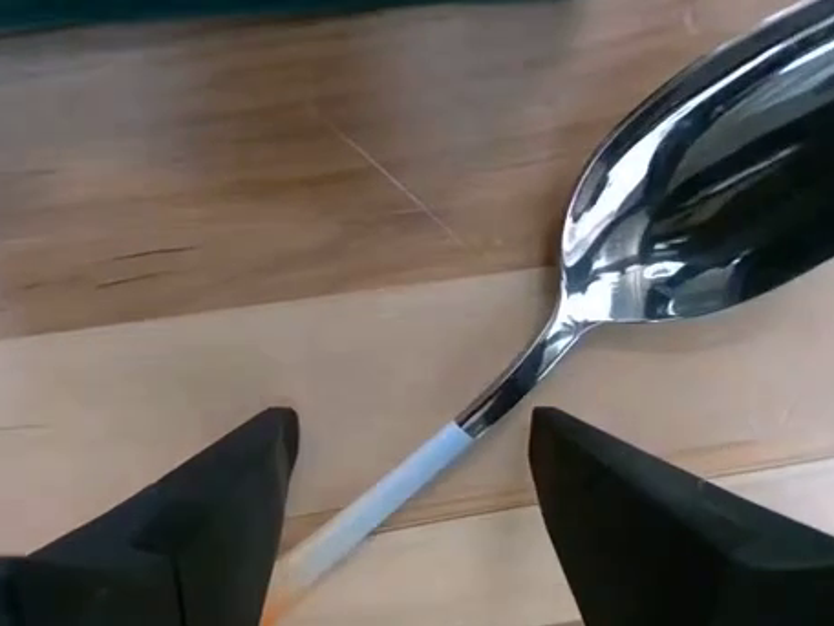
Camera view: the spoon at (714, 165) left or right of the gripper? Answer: I'm going with right.
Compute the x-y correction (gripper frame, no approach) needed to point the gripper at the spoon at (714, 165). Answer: Go 48 mm right and 47 mm up.
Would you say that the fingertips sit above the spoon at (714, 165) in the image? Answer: No.
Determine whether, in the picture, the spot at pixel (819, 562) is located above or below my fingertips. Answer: The spot at pixel (819, 562) appears below the fingertips in the picture.
